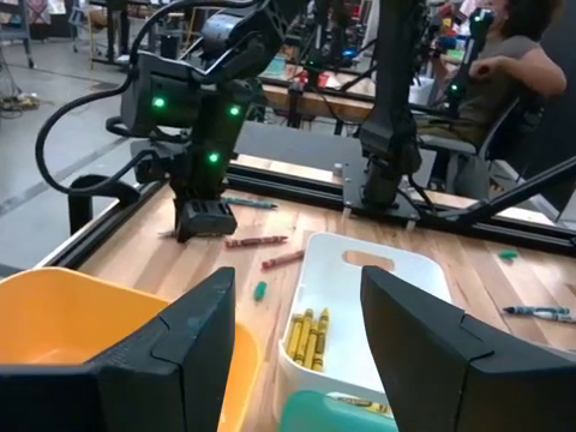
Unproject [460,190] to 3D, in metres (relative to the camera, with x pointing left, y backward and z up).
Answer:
(-0.766, -1.776, 0.115)

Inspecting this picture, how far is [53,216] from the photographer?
202.2 centimetres

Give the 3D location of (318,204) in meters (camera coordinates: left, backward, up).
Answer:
(-0.052, -0.677, 0.019)

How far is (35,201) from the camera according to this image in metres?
2.14

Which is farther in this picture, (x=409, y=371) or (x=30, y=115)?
(x=30, y=115)

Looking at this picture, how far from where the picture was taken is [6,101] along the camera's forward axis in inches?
132.27

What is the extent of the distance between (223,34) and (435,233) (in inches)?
18.17

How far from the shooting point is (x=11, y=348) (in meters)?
0.28

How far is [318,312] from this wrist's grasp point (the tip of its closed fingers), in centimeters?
32.9

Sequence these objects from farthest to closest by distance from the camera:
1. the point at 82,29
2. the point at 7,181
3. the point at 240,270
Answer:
the point at 82,29, the point at 7,181, the point at 240,270

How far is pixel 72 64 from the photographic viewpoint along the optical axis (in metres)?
5.11

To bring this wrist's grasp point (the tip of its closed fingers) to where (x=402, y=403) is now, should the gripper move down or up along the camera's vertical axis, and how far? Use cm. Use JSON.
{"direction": "down", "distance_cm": 2.0}

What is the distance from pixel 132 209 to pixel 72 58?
595.8 centimetres

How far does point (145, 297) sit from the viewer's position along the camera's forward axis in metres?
0.29

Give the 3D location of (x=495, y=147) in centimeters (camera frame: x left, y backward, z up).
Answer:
(-103.2, -199.4, 34.5)

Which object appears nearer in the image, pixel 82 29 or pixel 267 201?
pixel 267 201

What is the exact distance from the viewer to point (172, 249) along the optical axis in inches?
19.31

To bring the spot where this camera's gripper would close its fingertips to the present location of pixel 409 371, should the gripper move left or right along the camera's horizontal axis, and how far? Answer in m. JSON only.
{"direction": "right", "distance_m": 0.021}

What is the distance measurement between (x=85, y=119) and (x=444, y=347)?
405.2 cm

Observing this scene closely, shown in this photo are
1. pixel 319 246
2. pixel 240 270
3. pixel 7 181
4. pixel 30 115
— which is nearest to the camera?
pixel 319 246

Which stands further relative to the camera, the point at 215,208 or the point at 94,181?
the point at 94,181

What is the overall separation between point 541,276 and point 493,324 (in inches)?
7.24

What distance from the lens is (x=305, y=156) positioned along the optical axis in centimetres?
156.1

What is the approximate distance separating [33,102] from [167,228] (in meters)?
3.91

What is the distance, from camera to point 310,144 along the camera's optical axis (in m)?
1.59

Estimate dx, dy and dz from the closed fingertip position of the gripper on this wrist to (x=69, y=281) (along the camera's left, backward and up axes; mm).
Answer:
(178, -188, -32)

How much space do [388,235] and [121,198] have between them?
0.41m
